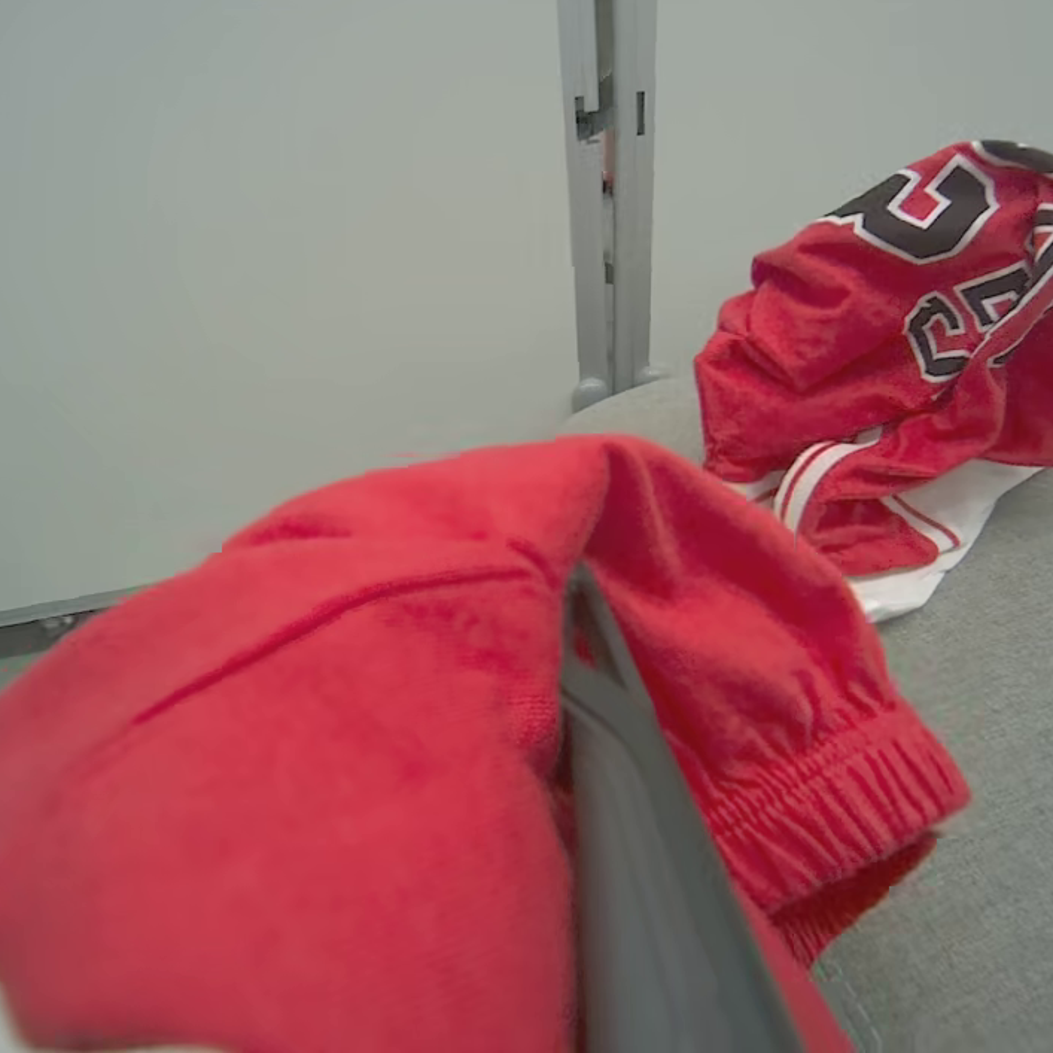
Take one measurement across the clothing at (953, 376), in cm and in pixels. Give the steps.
True span ≈ 12.9 cm
Endpoints: (829, 215), (1028, 474)
Span in the image = √((1028 − 829)² + (474 − 215)²) = 327 px
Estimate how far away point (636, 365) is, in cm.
75.3
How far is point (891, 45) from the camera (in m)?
0.635
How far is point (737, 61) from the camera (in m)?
0.628
